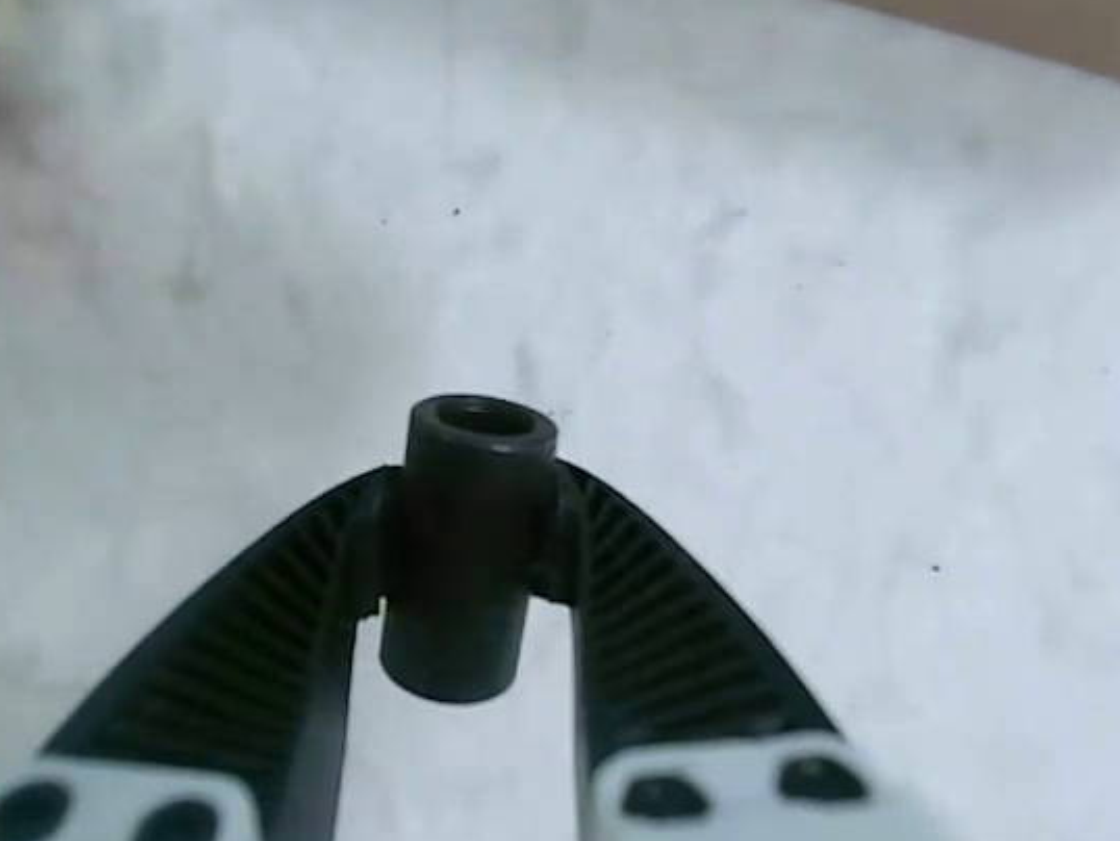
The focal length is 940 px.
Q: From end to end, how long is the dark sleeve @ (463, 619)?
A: 4.0 cm
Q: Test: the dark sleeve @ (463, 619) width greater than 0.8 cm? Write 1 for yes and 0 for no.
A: 1
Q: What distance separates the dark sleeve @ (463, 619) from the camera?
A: 12.0 cm
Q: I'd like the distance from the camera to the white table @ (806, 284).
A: 17.3 cm
